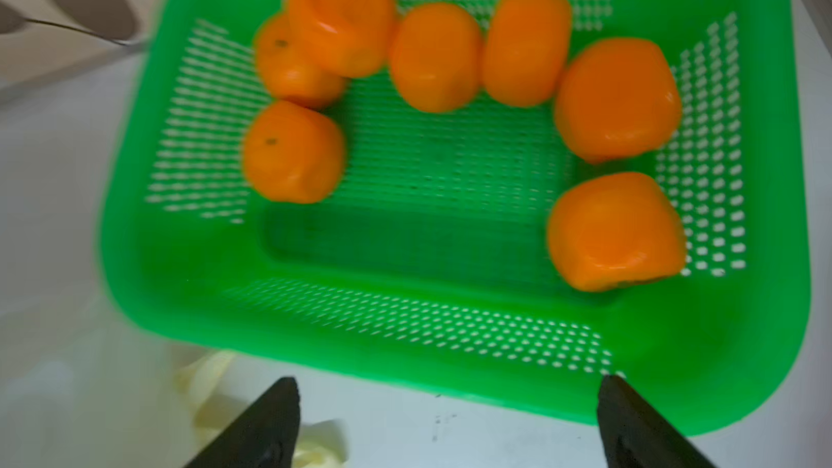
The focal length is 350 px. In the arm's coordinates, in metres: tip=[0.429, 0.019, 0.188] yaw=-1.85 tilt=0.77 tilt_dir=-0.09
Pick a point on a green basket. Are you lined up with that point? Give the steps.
Green basket: at (449, 317)
Spot straight below the gripper: (473, 363)
Offset right in the picture: about -0.021 m
Offset up in the picture: about 0.019 m
Picture right, in the arm's axes = (cos(yaw), sin(yaw)) = (cos(-1.85), sin(-1.85)) = (-0.276, -0.961)
Picture up, in the arm's axes = (-sin(yaw), cos(yaw)) = (0.961, -0.276)
Move = offset right * picture right + offset up * picture up = -0.021 * (-0.276, -0.961) + 0.019 * (0.961, -0.276) = (0.024, 0.015) m
Goal = tip + move = (0.429, 0.019) + (0.024, 0.015) = (0.453, 0.034) m
Length of the move = sqrt(0.024^2 + 0.015^2) = 0.028 m
Lined up (within 0.02 m)? 0.028 >= 0.02, so no
